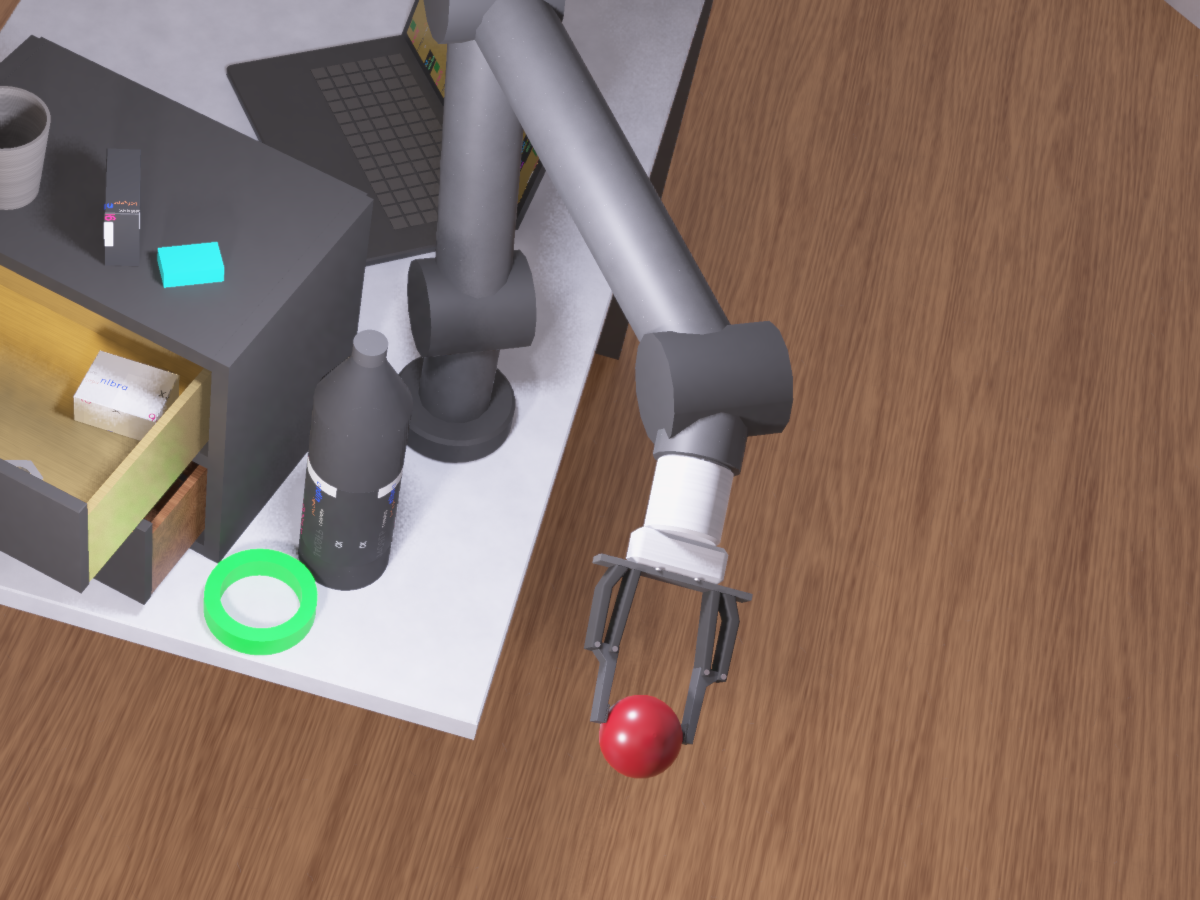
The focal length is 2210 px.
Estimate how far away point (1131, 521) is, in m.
3.31
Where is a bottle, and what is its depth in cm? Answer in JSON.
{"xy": [354, 467], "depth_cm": 196.5}
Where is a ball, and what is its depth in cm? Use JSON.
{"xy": [640, 736], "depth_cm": 173.3}
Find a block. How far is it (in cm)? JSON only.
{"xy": [190, 264], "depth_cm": 192.9}
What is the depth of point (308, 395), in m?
2.13
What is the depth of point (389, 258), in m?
2.38
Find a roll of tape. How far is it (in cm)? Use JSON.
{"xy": [252, 635], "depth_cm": 203.6}
